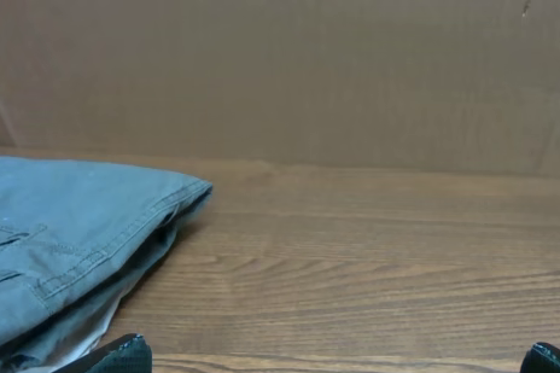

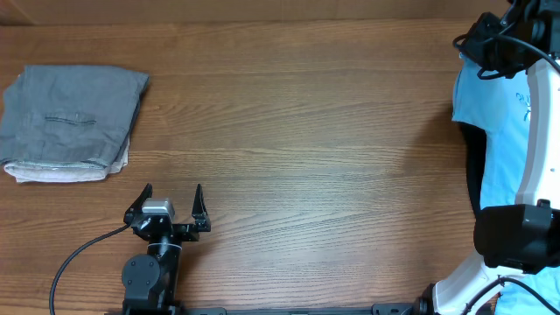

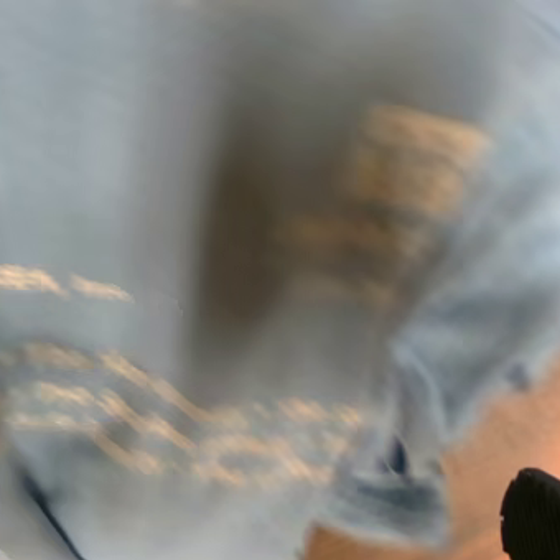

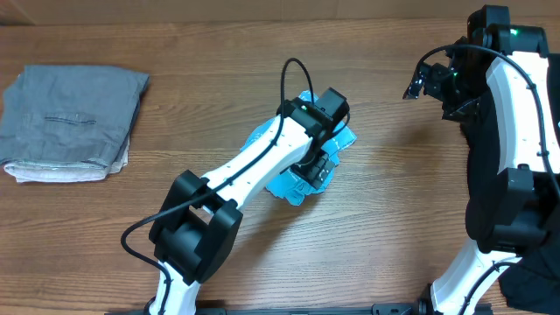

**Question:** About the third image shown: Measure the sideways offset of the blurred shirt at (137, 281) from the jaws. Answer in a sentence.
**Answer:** The left/right gap between the gripper fingers and the blurred shirt at (137, 281) measures 31 mm to the left.

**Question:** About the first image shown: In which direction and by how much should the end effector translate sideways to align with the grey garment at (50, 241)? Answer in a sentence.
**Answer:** Measured left/right from the fingertips, the grey garment at (50, 241) sits 208 mm to the left.

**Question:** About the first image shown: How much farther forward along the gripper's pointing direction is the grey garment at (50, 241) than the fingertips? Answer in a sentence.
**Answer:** Along the tool axis, the grey garment at (50, 241) sits beyond the tool tip by 171 mm.

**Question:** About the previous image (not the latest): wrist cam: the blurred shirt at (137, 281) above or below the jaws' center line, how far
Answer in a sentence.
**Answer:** The gripper's vertical error to the blurred shirt at (137, 281), expressed in its own frame, is 11 mm up.

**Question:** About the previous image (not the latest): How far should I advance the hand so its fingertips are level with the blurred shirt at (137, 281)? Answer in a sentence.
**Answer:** For the fingertips to be even with the blurred shirt at (137, 281), the arm must advance 64 mm.

